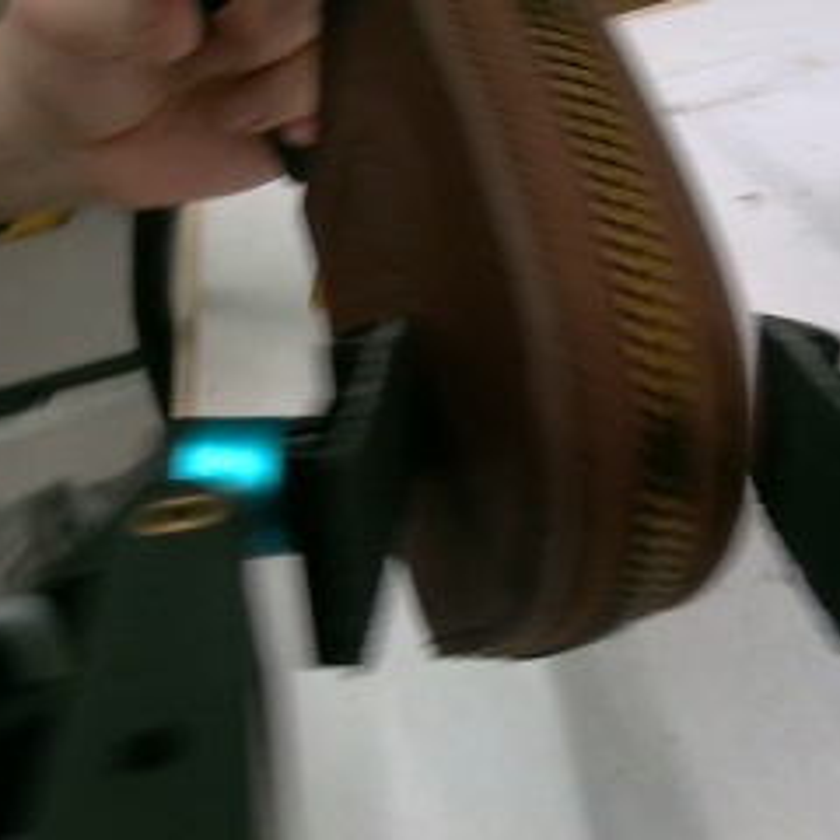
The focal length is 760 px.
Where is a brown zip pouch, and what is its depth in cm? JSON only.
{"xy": [509, 236], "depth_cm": 9.2}
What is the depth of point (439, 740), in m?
0.182
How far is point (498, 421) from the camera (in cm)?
10.2
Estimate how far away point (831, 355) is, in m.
0.095
